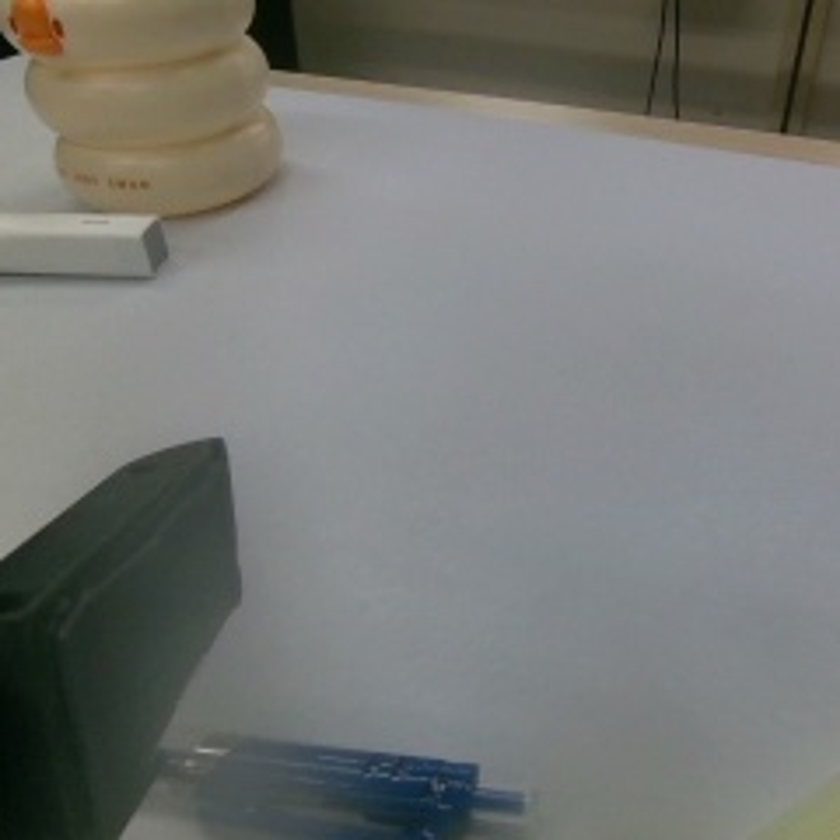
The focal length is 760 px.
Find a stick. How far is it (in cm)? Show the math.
Position in the image: (43, 246)
Endpoints: (43, 273), (44, 213)
Span in the image = sqrt((44 - 43)**2 + (273 - 213)**2) = 60 px
Physical span ~ 2.3 cm
Distance from the camera = focal length * physical span / span in the image = 760 * 2.3 / 60 = 29.1 cm
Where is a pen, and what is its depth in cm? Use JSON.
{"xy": [323, 778], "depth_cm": 13.5}
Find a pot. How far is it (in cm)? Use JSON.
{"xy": [141, 106], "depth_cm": 30.6}
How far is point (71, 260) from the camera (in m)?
0.294
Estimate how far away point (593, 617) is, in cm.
17.1
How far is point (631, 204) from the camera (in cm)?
34.4
